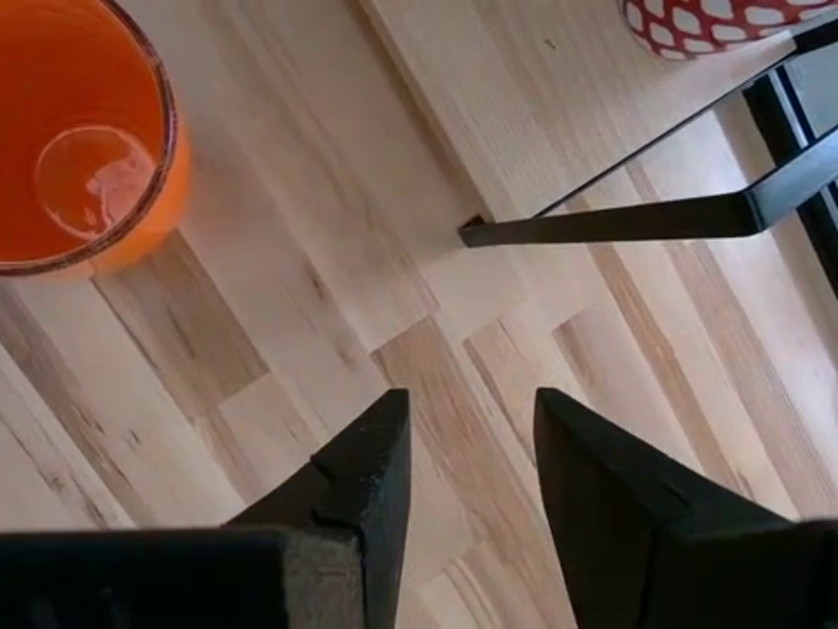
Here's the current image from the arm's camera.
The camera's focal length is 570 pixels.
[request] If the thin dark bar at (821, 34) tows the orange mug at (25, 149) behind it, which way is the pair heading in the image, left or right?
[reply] right
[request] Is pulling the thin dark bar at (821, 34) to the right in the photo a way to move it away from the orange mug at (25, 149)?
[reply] yes
